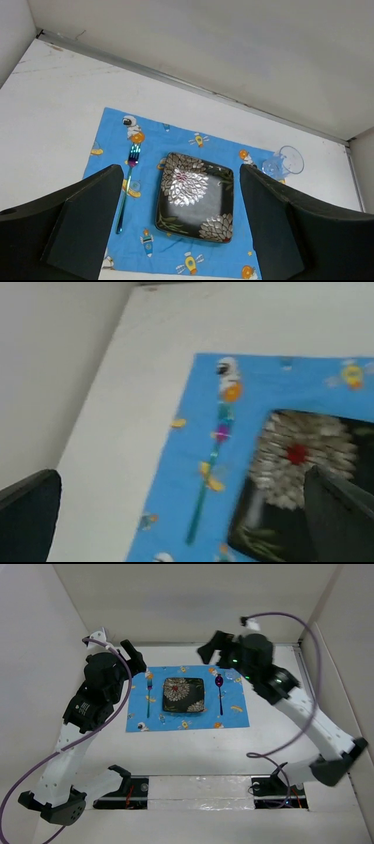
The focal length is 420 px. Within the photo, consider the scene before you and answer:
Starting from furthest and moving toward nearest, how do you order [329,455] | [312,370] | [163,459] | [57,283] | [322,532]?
[57,283] > [163,459] > [312,370] > [329,455] > [322,532]

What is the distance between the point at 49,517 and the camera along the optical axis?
141mm

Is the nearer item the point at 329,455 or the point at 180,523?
the point at 329,455

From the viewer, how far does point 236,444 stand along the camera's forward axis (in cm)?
59.4

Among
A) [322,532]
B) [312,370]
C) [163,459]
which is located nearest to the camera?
[322,532]

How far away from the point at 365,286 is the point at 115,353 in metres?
0.461

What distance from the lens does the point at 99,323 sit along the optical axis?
2.773 feet

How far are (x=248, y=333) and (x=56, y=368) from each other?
36.5 centimetres

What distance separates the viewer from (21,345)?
0.732 meters

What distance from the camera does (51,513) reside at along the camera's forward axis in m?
0.142

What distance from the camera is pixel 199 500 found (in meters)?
0.592

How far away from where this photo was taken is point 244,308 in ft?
2.251

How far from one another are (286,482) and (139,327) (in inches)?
17.55

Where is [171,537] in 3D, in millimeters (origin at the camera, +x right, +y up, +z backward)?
(-22, -163, -596)

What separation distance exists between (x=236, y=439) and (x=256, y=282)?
0.913ft

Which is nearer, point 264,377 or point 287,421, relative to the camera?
point 287,421

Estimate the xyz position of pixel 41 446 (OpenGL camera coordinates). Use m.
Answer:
(-0.272, -0.045, -0.793)

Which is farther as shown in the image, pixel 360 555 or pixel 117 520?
pixel 117 520

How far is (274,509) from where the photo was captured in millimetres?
518

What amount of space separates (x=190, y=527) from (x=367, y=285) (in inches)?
16.35

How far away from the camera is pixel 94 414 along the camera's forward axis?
79.0 cm

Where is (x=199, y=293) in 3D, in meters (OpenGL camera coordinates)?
(0.022, 0.232, -0.760)

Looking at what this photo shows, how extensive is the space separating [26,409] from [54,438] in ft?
0.262
